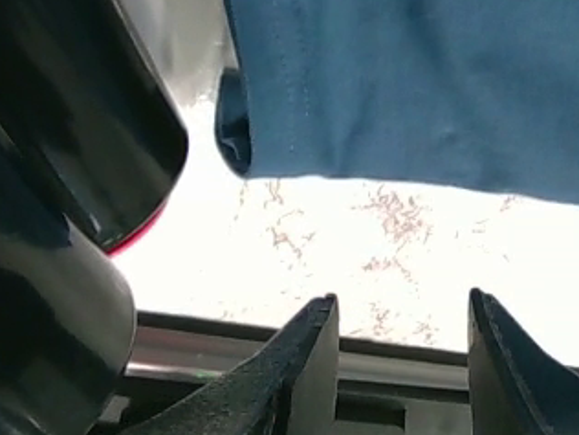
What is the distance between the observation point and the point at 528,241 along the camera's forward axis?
25.3 cm

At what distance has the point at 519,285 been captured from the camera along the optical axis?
27.1cm

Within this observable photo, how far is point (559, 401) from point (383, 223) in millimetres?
169

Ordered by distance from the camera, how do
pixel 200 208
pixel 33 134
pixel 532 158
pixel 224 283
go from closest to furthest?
1. pixel 33 134
2. pixel 532 158
3. pixel 200 208
4. pixel 224 283

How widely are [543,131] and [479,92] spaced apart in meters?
0.026

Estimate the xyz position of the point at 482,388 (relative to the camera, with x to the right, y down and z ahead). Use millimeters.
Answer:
(32, 28, 116)

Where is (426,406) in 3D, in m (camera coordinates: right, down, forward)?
(0.065, 0.090, 0.335)

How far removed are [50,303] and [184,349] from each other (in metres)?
0.185

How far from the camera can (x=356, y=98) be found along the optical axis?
0.685 feet

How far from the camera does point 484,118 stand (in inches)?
8.31

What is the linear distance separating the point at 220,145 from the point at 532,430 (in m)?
0.146

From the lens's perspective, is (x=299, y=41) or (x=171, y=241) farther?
(x=171, y=241)

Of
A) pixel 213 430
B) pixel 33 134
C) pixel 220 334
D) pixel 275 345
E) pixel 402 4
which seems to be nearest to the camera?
pixel 213 430

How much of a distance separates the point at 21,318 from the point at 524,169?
0.154 metres

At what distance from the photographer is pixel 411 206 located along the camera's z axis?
0.247 meters

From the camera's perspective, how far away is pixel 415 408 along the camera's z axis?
0.337 m

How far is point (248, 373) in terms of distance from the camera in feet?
0.336

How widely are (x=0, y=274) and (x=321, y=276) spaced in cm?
16.0

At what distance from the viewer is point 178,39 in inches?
8.19

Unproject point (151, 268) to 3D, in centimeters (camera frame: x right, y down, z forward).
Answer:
(-5.1, 1.9, 28.3)

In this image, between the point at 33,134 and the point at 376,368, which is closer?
the point at 33,134

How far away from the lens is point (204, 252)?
0.274 meters
